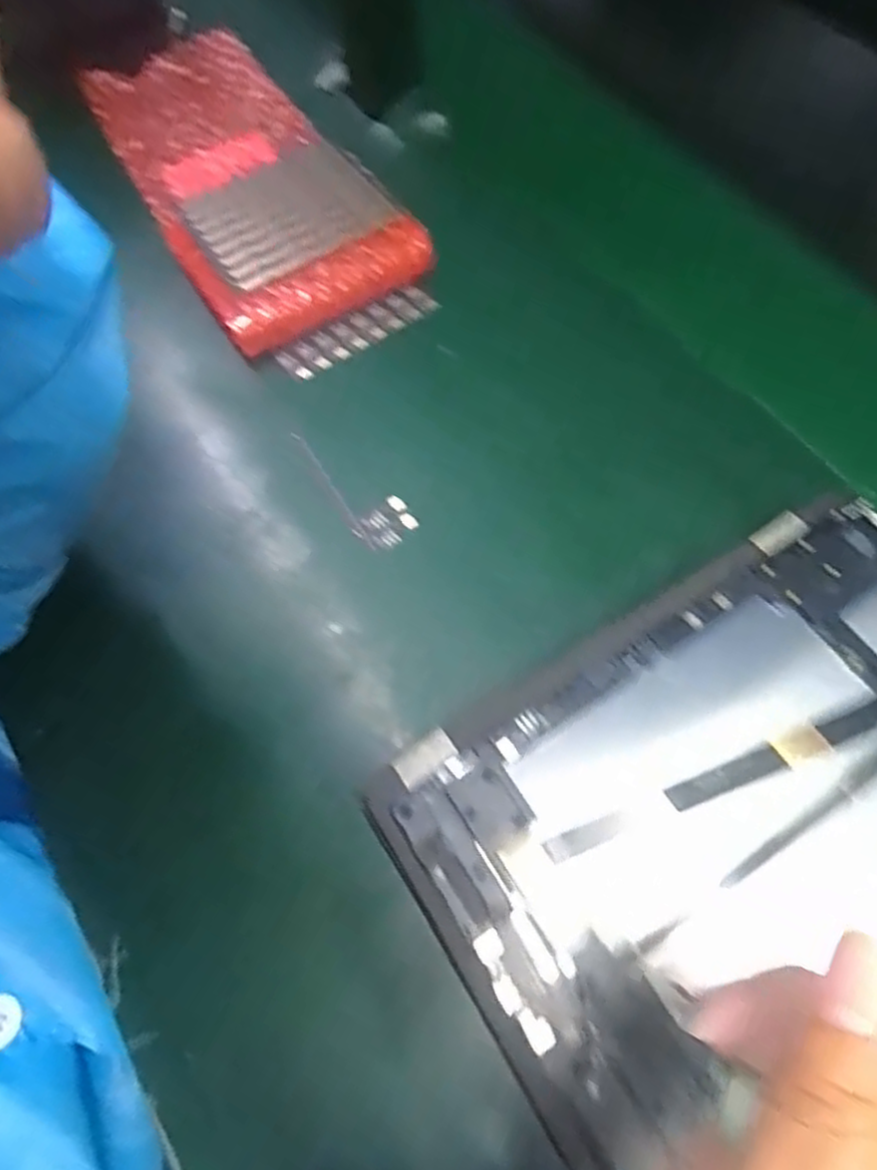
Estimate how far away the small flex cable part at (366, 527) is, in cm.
36.9
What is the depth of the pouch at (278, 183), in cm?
47.4
